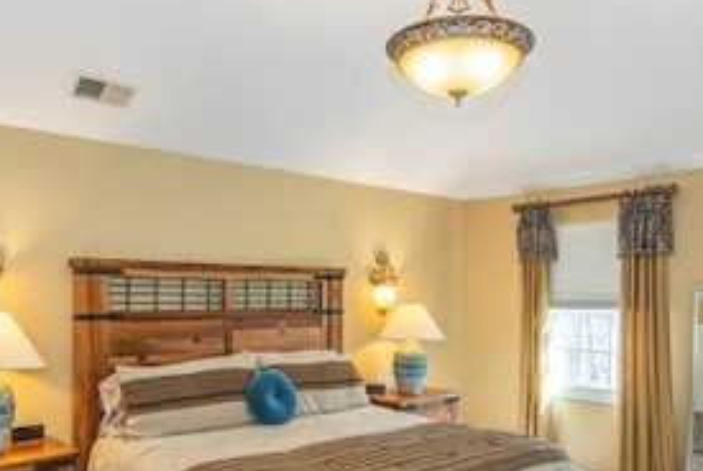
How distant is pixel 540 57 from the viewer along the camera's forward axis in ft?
14.3

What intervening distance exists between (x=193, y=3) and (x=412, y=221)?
3.15m

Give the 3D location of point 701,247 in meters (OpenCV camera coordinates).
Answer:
(2.60, 0.10, 4.92)

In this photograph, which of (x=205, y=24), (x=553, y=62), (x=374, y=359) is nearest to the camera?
(x=205, y=24)

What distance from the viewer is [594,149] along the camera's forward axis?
5.23 metres

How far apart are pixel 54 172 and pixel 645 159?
4152 mm

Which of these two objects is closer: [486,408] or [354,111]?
[354,111]

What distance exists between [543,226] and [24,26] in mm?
4175

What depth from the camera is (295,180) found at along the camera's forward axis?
526cm

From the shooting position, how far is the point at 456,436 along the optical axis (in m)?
3.68

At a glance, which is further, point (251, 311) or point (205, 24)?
point (251, 311)

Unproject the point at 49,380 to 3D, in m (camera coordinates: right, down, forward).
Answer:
(-1.76, 0.86, 3.91)

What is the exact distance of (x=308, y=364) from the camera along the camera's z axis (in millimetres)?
4576

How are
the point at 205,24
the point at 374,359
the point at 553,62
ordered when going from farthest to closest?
the point at 374,359 > the point at 553,62 > the point at 205,24

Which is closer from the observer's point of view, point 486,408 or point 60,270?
point 60,270

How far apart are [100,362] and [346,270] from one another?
2.17m

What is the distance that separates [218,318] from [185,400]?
34.9 inches

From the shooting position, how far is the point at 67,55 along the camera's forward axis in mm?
3613

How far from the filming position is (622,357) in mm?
5152

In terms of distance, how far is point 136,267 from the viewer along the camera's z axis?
14.0ft

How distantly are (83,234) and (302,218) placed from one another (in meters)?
1.71

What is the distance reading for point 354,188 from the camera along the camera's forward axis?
567 centimetres

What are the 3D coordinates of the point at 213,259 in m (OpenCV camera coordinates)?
(-0.96, 0.19, 4.73)
